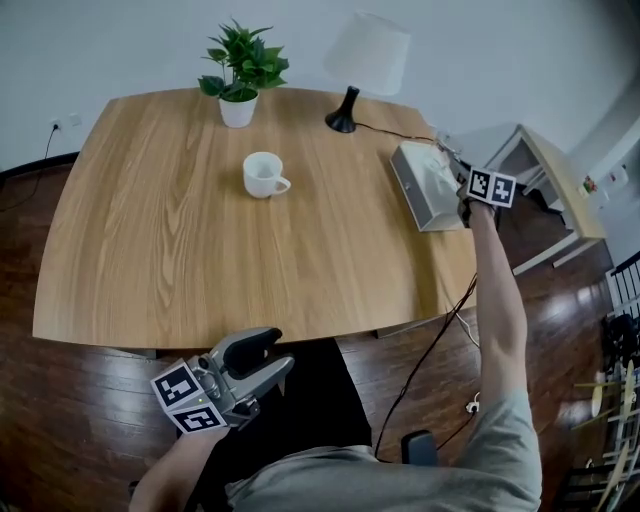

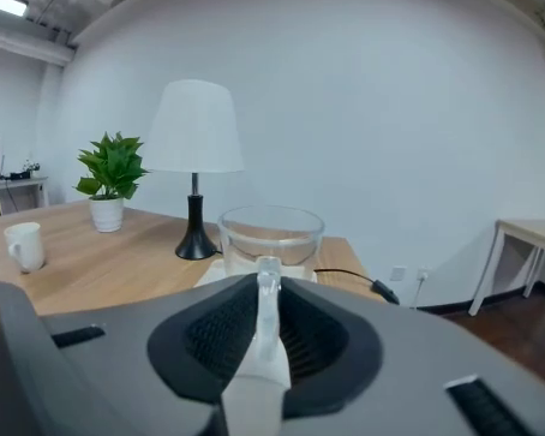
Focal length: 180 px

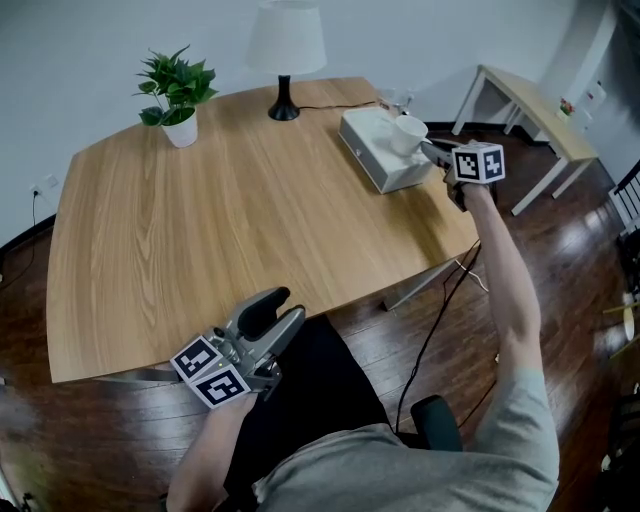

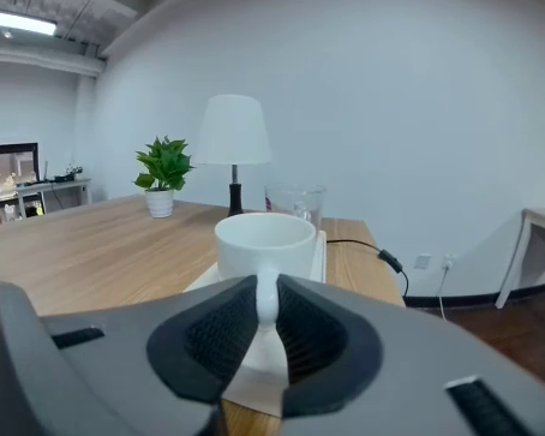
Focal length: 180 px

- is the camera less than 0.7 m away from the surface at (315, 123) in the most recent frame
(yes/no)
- No
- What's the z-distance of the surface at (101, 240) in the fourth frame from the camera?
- 0.386 m, roughly.
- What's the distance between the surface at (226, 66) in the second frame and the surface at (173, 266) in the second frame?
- Best guess: 1.162 m.
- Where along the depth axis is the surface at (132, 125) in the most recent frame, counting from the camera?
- Close to 1.510 m.
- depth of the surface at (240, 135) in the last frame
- I'd estimate 0.369 m.
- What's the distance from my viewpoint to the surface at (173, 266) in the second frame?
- About 0.350 m.
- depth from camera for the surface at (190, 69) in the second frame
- Around 0.904 m.
